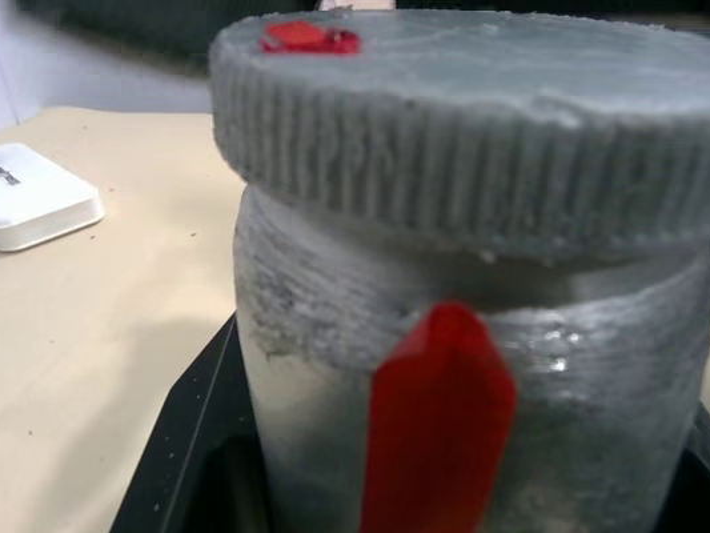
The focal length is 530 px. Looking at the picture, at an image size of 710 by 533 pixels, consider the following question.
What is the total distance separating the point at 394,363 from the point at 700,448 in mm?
38

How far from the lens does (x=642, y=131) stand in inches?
1.98

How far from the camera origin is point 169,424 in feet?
0.20

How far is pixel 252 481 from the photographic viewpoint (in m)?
0.06

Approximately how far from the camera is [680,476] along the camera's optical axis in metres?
0.06

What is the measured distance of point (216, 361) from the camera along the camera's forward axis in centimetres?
6.9

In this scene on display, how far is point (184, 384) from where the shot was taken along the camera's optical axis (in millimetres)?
67

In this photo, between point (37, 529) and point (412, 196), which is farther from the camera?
point (37, 529)

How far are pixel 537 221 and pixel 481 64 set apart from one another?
0.02 m

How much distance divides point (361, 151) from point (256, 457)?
0.04 meters

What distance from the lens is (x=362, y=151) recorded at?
2.14 inches

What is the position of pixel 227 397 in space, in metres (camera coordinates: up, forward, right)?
(-0.016, 0.065, -0.015)

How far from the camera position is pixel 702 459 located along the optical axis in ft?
0.20

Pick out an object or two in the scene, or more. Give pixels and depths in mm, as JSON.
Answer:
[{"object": "ribbed grey lid", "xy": [510, 112], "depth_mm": 51}, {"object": "jar", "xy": [484, 392], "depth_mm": 59}]

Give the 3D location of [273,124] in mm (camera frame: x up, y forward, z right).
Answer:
(16, 57, -9)

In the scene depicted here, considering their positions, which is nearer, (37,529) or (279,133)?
(279,133)
